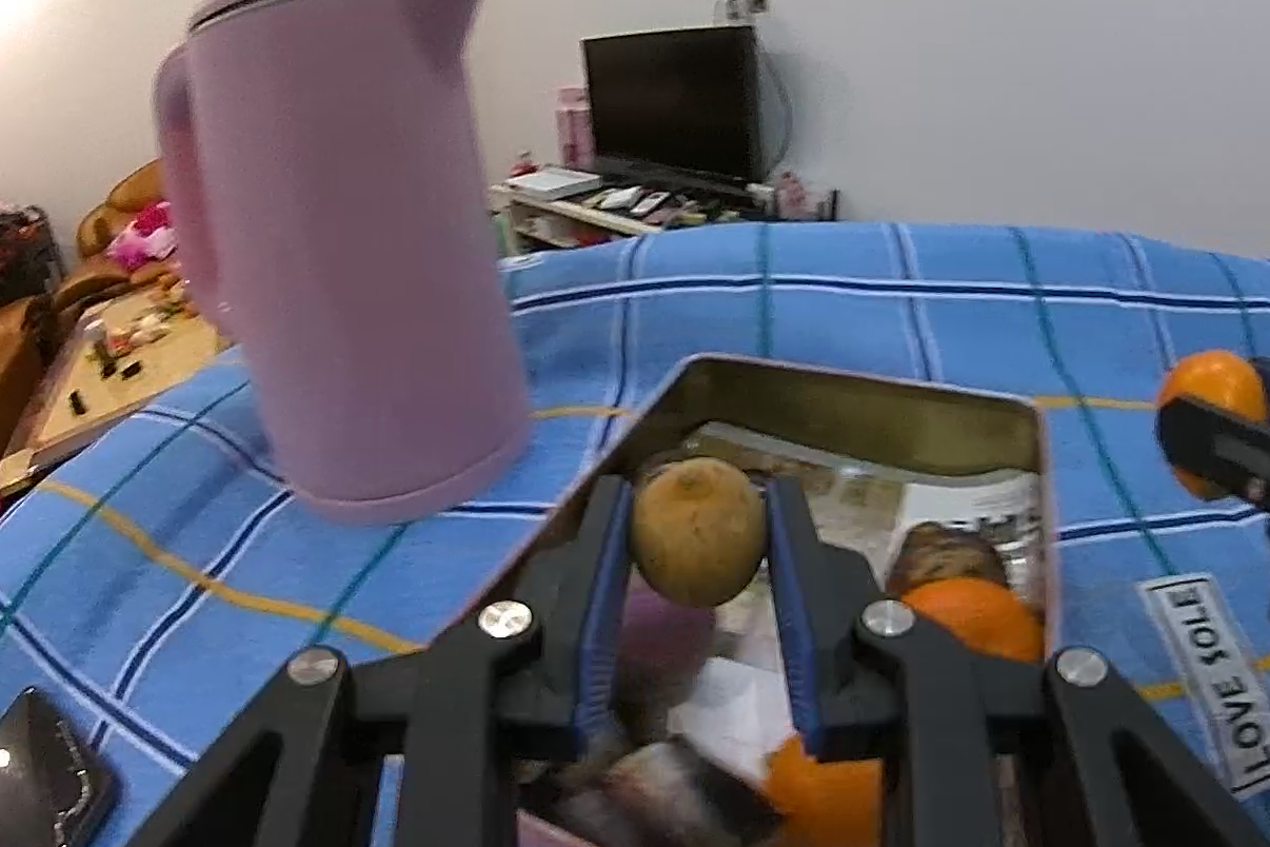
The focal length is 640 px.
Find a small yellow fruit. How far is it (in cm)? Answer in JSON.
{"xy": [695, 538], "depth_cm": 10.4}
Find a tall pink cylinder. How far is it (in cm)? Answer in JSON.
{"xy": [326, 186], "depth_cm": 19.8}
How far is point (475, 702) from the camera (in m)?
0.062
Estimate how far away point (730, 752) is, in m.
0.152
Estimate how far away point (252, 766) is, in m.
0.047
